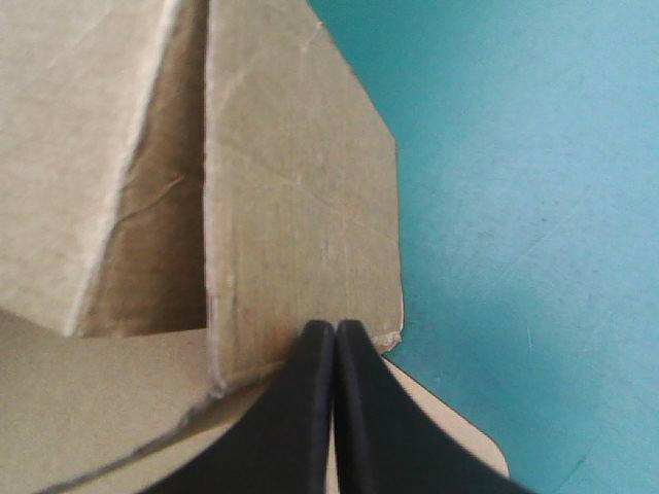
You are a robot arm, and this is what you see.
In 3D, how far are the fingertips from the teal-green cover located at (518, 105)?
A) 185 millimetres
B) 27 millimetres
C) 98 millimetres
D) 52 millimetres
A
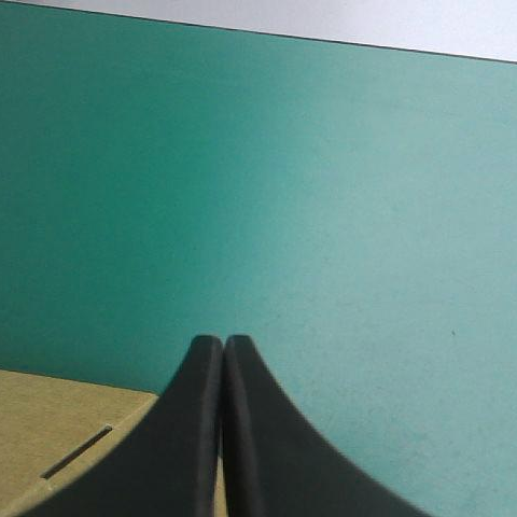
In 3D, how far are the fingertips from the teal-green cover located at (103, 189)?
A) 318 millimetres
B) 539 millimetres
A
